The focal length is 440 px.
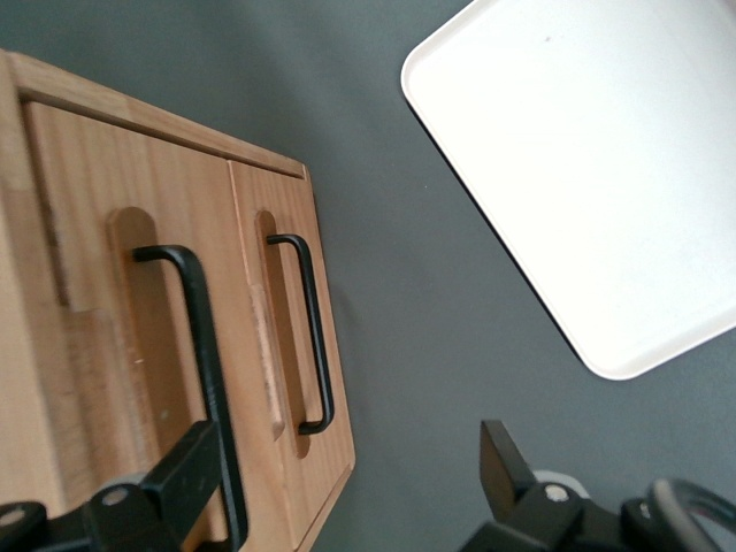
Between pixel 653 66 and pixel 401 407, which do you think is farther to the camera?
pixel 401 407

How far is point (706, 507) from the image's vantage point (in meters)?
0.112

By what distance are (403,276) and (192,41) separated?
14.17 inches

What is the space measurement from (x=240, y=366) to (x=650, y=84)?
42.5cm

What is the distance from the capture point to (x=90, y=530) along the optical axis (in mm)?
86

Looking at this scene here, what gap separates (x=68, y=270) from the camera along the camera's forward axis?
0.611 feet

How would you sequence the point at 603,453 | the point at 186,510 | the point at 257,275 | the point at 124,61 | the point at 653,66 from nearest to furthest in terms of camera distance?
the point at 186,510
the point at 257,275
the point at 653,66
the point at 603,453
the point at 124,61

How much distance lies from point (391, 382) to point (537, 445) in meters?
0.165

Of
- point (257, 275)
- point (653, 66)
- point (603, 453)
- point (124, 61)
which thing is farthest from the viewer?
point (124, 61)

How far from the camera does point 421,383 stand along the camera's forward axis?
19.02 inches

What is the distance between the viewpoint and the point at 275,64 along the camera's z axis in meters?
0.481

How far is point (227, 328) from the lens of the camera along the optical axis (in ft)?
0.972

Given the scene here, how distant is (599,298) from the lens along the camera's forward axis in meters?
0.426

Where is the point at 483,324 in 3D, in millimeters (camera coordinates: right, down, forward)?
(114, 50, 459)

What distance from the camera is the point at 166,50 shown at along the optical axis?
511 mm

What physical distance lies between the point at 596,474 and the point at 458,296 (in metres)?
0.229

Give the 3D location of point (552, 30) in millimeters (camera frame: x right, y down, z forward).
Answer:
(168, -231, 411)

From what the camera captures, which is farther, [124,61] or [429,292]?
[124,61]

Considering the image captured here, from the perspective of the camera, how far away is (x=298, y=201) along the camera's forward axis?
17.43 inches

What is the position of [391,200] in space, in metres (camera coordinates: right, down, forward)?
(0.019, -0.080, 0.468)

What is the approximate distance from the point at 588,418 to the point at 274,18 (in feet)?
1.748

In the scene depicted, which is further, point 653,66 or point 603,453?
point 603,453

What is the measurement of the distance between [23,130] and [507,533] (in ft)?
0.733
